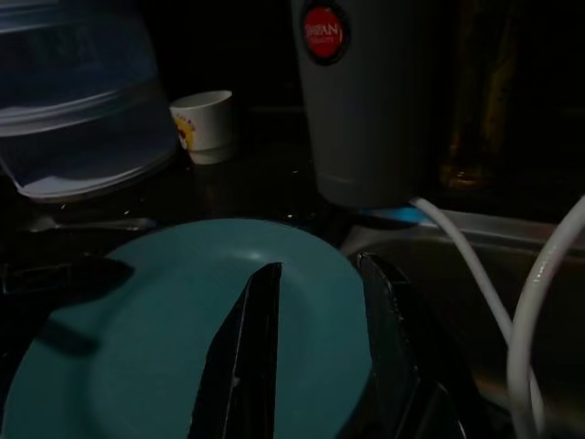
* **the plate at (164,348) distance from lens (centimetres):** 22.6
* **the plate at (164,348) to the point at (249,257) dist (centimetres):** 8.7
* **camera depth of the point at (227,230) (centimetres):** 29.8
* **depth at the point at (457,133) (centimetres):** 32.7
